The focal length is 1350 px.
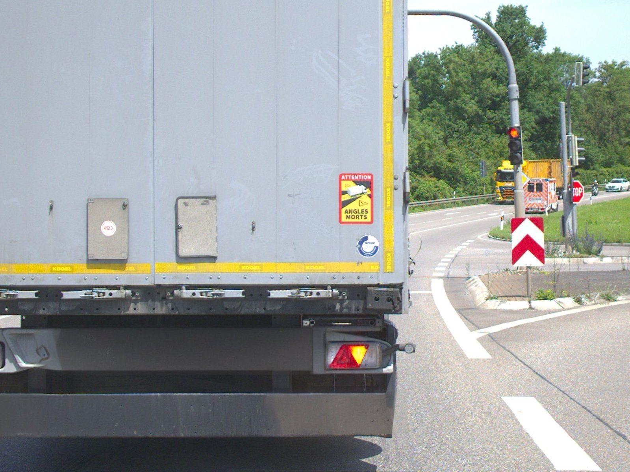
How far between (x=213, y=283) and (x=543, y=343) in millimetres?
9350

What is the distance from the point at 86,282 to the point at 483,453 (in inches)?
119

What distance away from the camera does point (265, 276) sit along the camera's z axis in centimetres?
663

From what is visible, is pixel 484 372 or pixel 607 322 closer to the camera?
pixel 484 372

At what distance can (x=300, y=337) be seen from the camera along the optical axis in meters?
10.9

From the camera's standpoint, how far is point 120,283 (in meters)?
6.68

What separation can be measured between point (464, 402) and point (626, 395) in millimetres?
1497

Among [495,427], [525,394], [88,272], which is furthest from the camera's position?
[525,394]

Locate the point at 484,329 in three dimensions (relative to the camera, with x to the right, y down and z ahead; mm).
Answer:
(2161, 1193, 17236)

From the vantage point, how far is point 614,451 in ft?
27.9

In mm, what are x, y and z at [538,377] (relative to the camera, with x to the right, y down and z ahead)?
(2053, 1292, 12372)

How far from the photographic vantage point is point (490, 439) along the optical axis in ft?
29.1

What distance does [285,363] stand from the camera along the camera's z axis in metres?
6.85

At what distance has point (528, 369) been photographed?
13.1 meters

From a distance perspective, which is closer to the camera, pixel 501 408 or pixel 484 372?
pixel 501 408

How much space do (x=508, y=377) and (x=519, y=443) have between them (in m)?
3.47

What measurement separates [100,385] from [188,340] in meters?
3.31

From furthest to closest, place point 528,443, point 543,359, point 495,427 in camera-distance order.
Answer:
point 543,359
point 495,427
point 528,443

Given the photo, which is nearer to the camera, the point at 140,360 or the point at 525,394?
the point at 140,360

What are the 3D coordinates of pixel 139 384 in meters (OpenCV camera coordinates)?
(-1.00, 0.84, 7.65)

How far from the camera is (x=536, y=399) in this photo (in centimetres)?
1092

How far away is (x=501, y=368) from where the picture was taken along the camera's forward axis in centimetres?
1310

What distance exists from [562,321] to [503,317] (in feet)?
3.80
